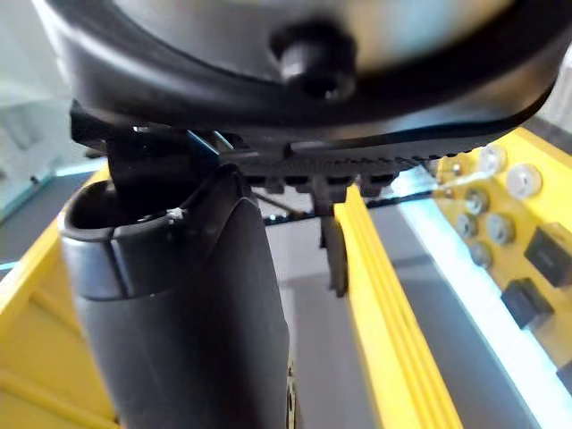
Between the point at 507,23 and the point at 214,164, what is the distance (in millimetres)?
66

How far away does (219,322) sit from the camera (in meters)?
0.064

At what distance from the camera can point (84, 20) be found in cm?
4.3

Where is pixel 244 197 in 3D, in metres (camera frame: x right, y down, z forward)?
(-0.013, -0.006, 0.076)

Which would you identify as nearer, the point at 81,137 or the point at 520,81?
the point at 520,81

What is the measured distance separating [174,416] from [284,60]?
3.19 inches

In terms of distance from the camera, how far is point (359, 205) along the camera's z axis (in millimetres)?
461

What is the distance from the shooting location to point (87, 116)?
71mm

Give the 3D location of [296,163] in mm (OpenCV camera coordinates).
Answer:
(1, -16, 76)

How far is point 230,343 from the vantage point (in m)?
0.067

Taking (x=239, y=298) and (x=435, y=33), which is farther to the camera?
(x=239, y=298)

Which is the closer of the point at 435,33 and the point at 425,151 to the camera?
the point at 435,33

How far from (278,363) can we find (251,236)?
0.044 m

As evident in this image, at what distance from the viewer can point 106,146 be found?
67 mm

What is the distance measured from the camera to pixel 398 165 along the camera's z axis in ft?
0.249

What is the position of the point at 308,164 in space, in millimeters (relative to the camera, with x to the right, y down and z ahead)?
(5, -15, 77)

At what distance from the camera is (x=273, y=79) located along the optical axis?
0.156ft

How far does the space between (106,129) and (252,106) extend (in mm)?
43

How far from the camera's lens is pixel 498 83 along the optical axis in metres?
0.049

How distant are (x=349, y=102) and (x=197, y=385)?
0.071 meters

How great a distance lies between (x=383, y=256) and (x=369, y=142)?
35.0cm
